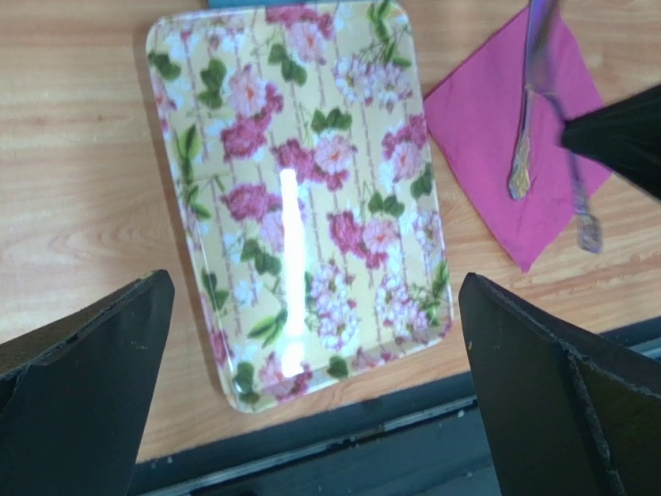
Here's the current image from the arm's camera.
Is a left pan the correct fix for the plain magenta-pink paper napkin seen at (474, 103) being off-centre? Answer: no
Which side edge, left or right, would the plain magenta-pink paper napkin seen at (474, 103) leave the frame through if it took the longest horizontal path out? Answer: left
